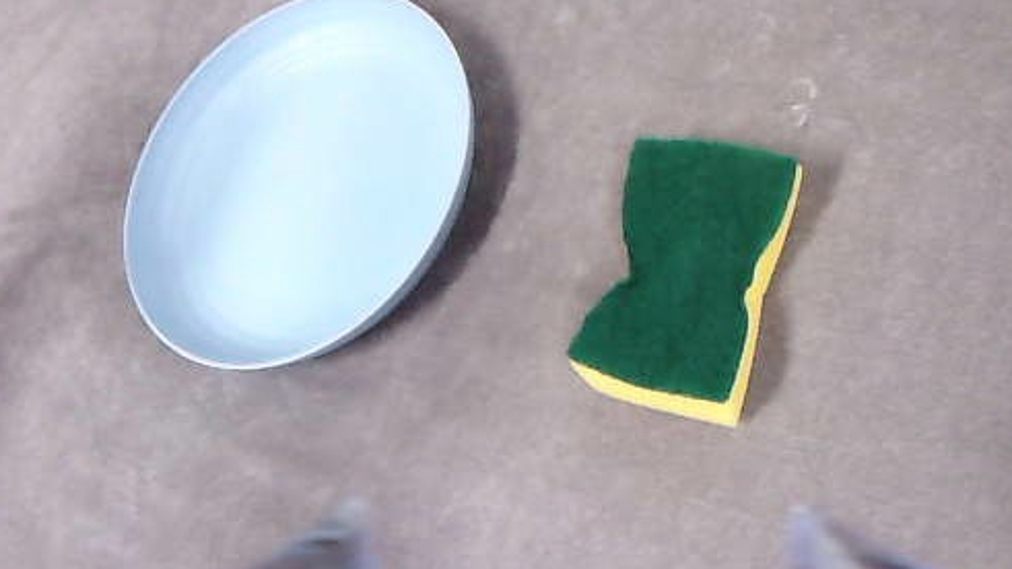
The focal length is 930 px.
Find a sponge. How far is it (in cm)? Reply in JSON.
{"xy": [666, 345], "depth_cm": 33.8}
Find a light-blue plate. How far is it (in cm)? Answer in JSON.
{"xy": [295, 192], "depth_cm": 46.9}
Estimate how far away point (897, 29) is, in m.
0.375
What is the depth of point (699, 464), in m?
0.355
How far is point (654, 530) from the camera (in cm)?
35.5
